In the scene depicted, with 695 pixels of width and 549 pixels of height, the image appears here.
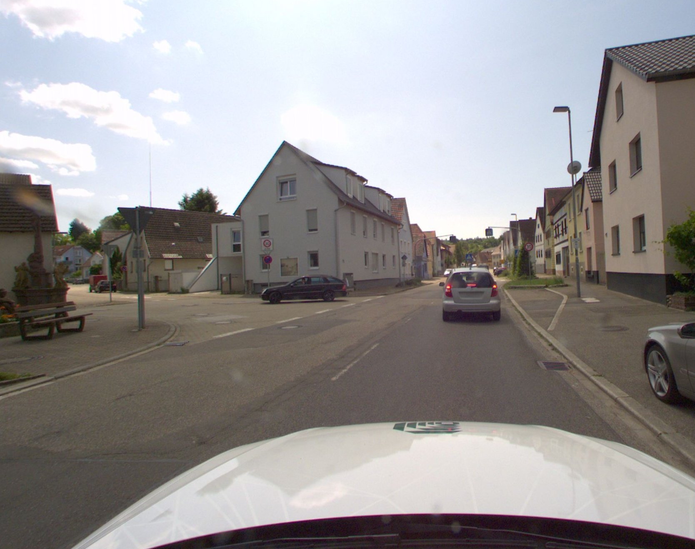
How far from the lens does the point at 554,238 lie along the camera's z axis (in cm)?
4583

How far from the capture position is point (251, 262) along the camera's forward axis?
109 feet

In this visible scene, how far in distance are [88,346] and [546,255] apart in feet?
179

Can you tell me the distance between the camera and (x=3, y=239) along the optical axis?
24.8 meters

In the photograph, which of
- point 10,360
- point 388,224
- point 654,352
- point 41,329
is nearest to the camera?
point 654,352

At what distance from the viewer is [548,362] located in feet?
20.6

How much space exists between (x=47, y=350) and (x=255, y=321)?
17.4 ft

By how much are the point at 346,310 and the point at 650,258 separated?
1106 centimetres

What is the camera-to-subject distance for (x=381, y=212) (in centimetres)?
3835

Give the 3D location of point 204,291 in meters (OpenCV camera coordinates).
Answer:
(-13.12, 1.56, 41.86)

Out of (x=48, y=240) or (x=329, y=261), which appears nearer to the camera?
(x=48, y=240)

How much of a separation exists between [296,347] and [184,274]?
35390 millimetres

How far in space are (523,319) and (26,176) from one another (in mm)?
46897

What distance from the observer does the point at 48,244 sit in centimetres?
2514

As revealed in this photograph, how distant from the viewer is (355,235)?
32.1m

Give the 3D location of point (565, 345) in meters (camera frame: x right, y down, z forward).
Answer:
(4.20, 1.36, 7.18)

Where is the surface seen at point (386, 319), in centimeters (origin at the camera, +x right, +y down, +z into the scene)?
(129, 138, 1254)

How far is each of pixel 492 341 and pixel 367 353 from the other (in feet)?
9.08

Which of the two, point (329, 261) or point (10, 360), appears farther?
point (329, 261)

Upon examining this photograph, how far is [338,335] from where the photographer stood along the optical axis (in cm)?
981

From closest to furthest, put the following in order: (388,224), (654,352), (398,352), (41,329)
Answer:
1. (654,352)
2. (398,352)
3. (41,329)
4. (388,224)

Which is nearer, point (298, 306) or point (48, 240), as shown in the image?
point (298, 306)

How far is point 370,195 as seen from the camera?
39.1 m
